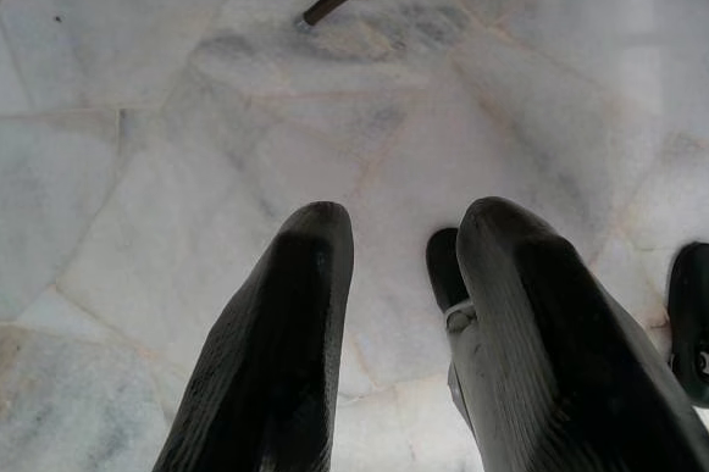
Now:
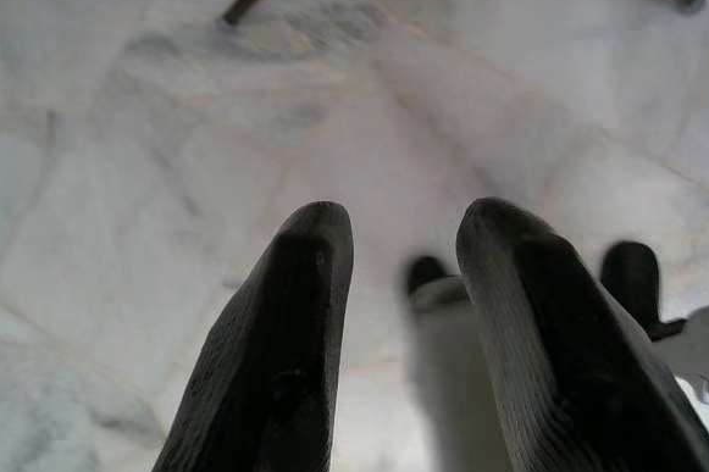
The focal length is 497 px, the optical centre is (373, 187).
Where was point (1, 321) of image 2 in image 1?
[76, 318]
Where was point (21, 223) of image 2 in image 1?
[94, 221]
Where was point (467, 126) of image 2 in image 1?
[551, 132]
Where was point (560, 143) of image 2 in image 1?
[647, 151]
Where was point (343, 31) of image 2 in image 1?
[423, 33]
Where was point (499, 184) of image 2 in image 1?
[583, 192]
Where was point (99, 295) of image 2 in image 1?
[173, 295]
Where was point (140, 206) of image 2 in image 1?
[215, 207]
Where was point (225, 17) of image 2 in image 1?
[302, 17]
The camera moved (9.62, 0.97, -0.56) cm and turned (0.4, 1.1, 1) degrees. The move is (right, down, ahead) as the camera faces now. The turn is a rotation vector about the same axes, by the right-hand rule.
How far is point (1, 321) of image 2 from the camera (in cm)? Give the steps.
In image 1: (76, 318)
Lens distortion: small
Without the rotation = (76, 318) rotated by (-0.4, -1.1, -1) degrees = (65, 329)
Disparity in x = 65 - 1 = 64 px
Pixels from centre = 65 - 373 = -308 px
Depth = (focal length * move right - pixels from centre * move ahead) / disparity = (497 * 9.62 - (-308) * (-0.56)) / 64 = (4781.14 - 172.48) / 64 = 4608.66 / 64 = 72.0 cm
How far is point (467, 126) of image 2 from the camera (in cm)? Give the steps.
In image 1: (551, 132)
Lens distortion: small
Without the rotation = (551, 132) rotated by (-0.4, -1.1, -1) degrees = (539, 133)
Disparity in x = 539 - 467 = 72 px
Pixels from centre = 539 - 373 = 166 px
Depth = (focal length * move right - pixels from centre * move ahead) / disparity = (497 * 9.62 - 166 * (-0.56)) / 72 = (4781.14 - (-92.96)) / 72 = 4874.1 / 72 = 67.7 cm
